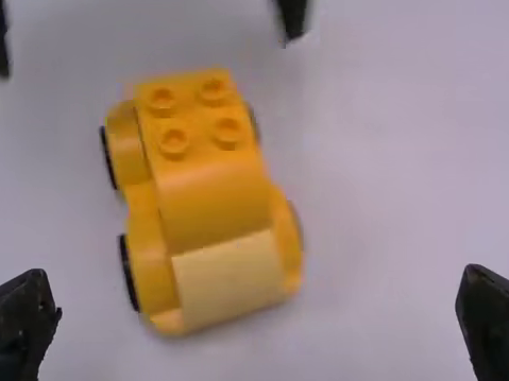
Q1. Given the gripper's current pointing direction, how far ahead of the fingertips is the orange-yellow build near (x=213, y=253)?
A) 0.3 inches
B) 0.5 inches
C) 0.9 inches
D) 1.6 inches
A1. C)

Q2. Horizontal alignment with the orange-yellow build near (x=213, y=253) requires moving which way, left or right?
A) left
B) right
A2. A)

